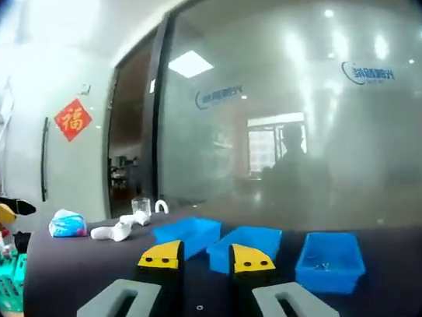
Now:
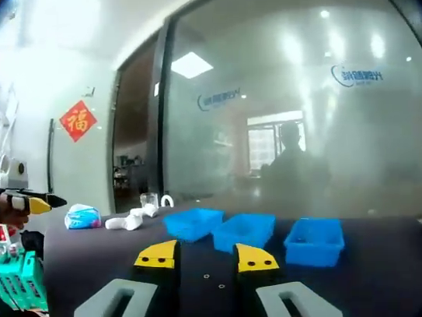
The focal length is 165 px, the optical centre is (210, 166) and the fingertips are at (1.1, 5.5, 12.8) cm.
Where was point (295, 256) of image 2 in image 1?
[307, 280]
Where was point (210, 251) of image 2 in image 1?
[206, 271]
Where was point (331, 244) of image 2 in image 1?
[349, 268]
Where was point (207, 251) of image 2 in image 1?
[202, 272]
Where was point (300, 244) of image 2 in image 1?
[315, 270]
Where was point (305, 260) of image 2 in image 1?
[318, 285]
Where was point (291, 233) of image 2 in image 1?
[302, 254]
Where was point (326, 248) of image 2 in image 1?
[344, 274]
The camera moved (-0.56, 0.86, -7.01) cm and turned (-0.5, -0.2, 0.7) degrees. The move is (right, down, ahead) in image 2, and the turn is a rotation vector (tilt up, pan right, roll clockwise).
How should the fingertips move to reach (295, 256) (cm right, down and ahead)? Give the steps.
Same point in image 1: (307, 280)
Lens distortion: too large to triangulate
Depth by eye ≈ 24.9 cm
Right of the camera ≈ 16.3 cm
Down from the camera ≈ 17.2 cm
From the fingertips = (right, down, depth) − fingertips = (16.3, 17.2, 24.9) − (1.1, 5.5, 12.8) = (15.2, 11.7, 12.1) cm
Would closing now pinch that exact spot? no
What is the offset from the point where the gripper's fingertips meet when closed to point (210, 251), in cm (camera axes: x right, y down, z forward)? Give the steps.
Same point in image 1: (206, 271)
Lens distortion: too large to triangulate
Depth by eye ≈ 35.0 cm
Right of the camera ≈ 0.0 cm
Down from the camera ≈ 19.8 cm
From the fingertips = (right, down, depth) − fingertips = (0.0, 19.8, 35.0) − (1.1, 5.5, 12.8) = (-1.1, 14.3, 22.2) cm
Would closing now pinch that exact spot? no
